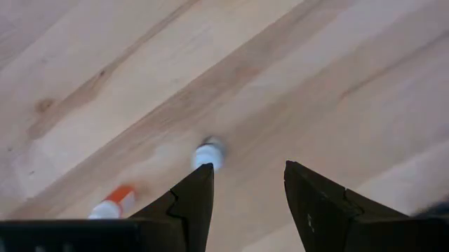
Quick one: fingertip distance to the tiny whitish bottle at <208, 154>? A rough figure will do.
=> 5cm
